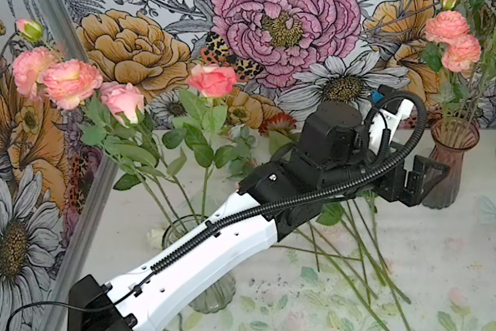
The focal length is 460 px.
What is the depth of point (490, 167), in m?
1.167
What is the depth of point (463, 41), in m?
0.811
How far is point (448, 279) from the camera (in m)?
0.965
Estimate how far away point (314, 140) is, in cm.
52.6
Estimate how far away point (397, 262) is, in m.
0.986
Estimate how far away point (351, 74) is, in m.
1.136
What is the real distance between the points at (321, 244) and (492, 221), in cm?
40.6
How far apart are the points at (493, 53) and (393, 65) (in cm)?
30.4
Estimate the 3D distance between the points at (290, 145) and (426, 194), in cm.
20.5
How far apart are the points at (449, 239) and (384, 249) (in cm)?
15.0
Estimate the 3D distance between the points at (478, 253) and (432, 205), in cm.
14.4
